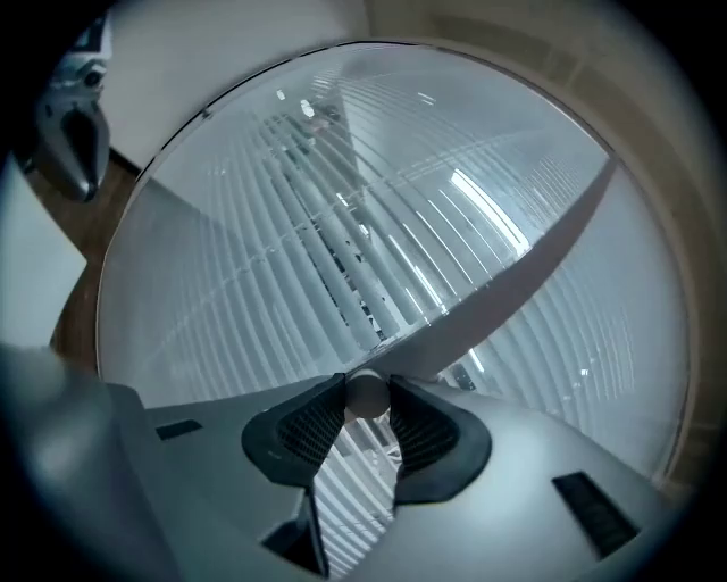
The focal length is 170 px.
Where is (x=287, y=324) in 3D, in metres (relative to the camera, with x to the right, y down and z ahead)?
(-0.066, 0.030, 0.139)

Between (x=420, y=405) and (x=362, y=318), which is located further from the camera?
(x=362, y=318)

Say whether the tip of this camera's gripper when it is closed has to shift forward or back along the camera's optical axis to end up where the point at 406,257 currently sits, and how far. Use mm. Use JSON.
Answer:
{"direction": "forward", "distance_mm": 35}

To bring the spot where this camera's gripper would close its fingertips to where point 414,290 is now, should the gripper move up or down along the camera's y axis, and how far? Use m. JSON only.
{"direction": "up", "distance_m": 0.052}

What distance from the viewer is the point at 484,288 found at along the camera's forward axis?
4.58 inches

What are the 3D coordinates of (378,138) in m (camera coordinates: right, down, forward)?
(0.020, -0.209, 0.191)

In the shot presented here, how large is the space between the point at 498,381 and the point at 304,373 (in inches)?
5.92

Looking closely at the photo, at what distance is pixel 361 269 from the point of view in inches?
5.70

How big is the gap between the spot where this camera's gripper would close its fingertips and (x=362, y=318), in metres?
0.040

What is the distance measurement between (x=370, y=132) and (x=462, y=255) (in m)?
0.221

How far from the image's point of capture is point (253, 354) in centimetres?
13.5

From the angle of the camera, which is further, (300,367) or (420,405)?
(300,367)

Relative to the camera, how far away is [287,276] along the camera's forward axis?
15.2cm

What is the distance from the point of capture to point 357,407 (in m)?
0.103

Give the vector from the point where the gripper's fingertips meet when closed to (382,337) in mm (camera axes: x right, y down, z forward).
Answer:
(20, -17, 20)

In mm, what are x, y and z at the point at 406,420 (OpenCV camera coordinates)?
(24, 76, 84)

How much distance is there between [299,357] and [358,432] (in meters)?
0.074

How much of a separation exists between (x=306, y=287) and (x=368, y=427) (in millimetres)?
123

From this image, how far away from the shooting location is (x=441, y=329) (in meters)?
0.112

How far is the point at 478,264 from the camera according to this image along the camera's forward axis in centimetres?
12.9

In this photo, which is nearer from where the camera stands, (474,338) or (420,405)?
(420,405)

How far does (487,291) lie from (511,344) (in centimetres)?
4.7

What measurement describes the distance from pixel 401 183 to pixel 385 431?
0.745 feet

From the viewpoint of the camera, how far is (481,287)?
0.119 m

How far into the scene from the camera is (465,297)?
120mm
